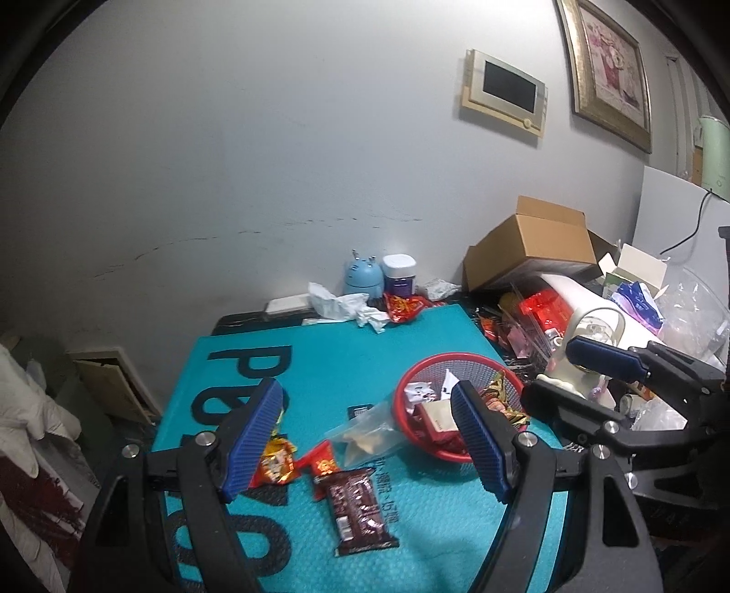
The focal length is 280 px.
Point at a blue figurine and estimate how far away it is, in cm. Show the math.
Position in the image: (363, 276)
Edge pixels: (345, 271), (383, 280)
Size in pixels = √((383 - 345)² + (280 - 271)²) = 39 px
Actual size ≈ 8.2 cm
Depth = focal length · actual size / size in pixels = 280 · 8.2 / 39 = 58.9 cm
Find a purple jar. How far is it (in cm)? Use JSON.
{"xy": [399, 276], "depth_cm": 58.8}
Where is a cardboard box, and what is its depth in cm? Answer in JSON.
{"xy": [534, 247], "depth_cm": 42.8}
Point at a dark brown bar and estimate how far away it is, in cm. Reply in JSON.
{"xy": [358, 513], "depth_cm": 23.0}
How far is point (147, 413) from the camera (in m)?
0.779
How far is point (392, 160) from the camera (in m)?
0.520
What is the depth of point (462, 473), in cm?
29.1
